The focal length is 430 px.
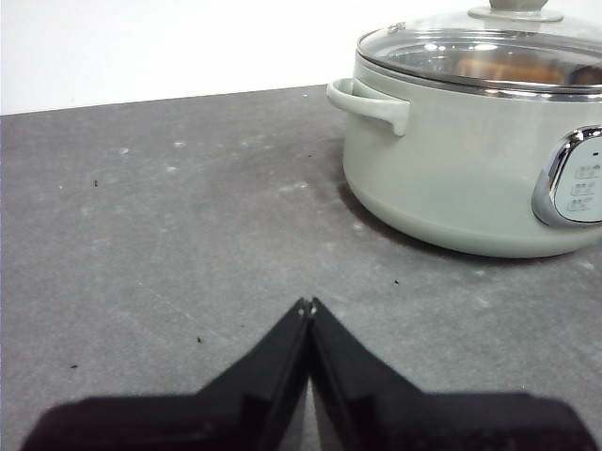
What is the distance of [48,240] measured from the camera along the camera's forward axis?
1.196 feet

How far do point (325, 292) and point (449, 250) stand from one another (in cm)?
11.5

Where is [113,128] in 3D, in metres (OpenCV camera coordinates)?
(-0.265, -0.134, 0.585)

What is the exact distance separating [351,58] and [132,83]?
1.249 ft

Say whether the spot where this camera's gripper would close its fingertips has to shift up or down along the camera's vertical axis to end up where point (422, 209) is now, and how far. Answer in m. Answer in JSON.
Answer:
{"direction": "up", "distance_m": 0.040}

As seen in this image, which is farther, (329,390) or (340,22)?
(340,22)

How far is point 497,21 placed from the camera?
32.3 centimetres

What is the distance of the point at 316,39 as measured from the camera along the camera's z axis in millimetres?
743

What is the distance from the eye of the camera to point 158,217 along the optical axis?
394mm

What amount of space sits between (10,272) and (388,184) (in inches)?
11.72

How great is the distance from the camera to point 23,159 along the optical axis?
19.66 inches

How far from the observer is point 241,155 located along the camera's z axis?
1.672ft

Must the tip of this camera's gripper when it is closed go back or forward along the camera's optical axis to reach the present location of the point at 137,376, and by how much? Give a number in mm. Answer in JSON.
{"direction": "forward", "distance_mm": 118}

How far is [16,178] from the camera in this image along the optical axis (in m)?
0.460

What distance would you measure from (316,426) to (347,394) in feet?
0.542

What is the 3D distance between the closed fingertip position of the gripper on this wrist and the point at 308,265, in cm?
20.4

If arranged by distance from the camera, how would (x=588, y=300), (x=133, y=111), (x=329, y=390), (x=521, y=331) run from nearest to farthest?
(x=329, y=390), (x=521, y=331), (x=588, y=300), (x=133, y=111)

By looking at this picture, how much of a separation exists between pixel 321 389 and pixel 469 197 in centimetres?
23.3

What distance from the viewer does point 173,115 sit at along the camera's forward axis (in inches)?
24.74

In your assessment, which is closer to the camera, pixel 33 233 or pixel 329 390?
pixel 329 390

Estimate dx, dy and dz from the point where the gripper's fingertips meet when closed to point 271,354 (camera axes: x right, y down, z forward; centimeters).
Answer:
(-0.8, 0.1, -3.9)

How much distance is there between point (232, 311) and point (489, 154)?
7.87 inches

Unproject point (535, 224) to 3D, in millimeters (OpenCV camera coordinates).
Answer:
(157, -1, 296)

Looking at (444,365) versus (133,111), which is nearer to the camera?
(444,365)

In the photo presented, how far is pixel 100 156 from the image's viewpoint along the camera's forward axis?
0.507m

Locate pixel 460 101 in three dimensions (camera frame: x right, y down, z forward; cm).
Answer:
(9.6, -7.9, 27.1)

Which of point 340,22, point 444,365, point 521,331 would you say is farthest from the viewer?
point 340,22
